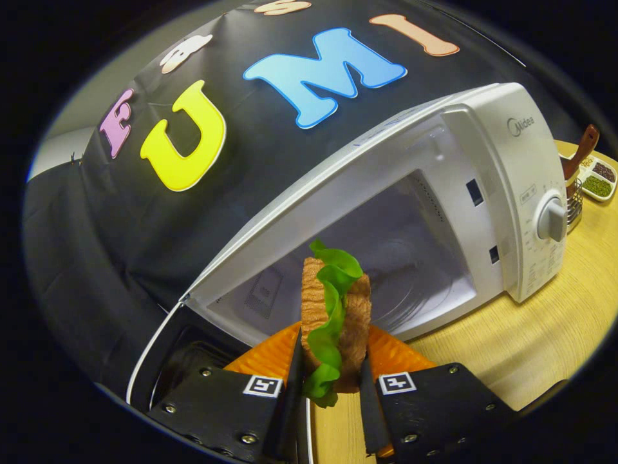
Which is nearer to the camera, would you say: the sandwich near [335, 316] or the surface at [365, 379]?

Out of the sandwich near [335, 316] and the surface at [365, 379], closest to the camera is the surface at [365, 379].

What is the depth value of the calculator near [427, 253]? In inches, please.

I don't see the calculator anywhere in the frame.

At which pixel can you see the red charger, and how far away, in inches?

I'd need a view that shows the red charger, and this one doesn't.

